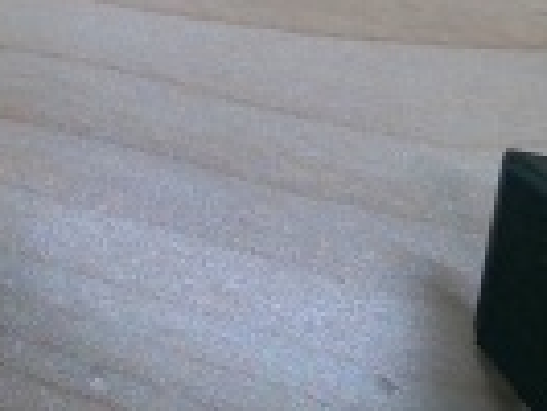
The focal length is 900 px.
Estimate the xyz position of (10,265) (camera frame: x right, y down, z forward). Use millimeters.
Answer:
(-32, 7, 105)

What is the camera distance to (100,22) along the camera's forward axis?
0.403 ft

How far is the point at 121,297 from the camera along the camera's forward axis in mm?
105

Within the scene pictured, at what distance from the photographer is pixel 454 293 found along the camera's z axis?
11.2 centimetres

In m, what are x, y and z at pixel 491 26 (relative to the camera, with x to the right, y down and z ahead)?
(0.030, -0.025, 0.131)

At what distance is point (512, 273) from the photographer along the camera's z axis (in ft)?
0.30

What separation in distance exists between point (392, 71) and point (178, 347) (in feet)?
0.16

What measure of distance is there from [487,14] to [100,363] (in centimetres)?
7.4

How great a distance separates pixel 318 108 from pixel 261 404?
4.1 centimetres

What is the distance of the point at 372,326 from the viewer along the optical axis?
0.11 m

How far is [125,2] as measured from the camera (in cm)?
12.5

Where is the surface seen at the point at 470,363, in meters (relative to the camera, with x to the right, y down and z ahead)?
(0.022, 0.018, 0.108)

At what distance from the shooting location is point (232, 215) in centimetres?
11.2

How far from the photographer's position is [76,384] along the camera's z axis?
100mm

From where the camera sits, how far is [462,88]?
12.6cm

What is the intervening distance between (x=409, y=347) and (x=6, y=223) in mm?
50
